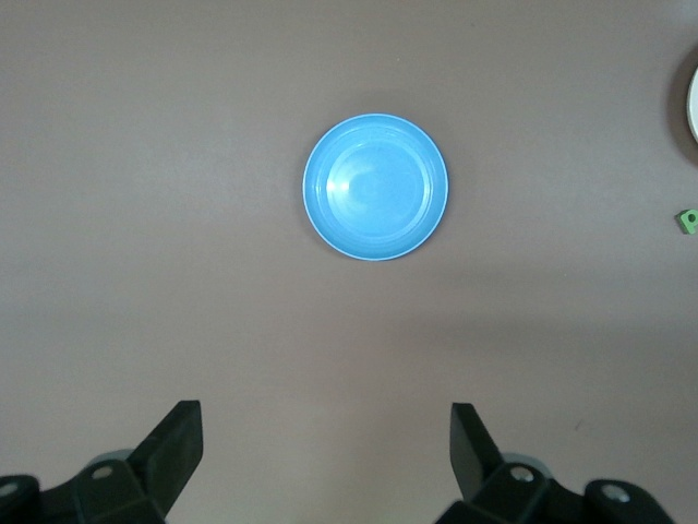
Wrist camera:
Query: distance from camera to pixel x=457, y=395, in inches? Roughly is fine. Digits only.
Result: 25
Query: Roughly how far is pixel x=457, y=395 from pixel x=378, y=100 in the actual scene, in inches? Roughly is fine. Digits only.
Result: 18
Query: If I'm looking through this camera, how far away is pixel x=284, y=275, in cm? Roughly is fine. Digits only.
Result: 63
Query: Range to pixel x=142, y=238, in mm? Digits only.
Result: 624
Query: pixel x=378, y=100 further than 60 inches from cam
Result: No.
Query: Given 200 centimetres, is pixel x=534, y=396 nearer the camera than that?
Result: Yes.
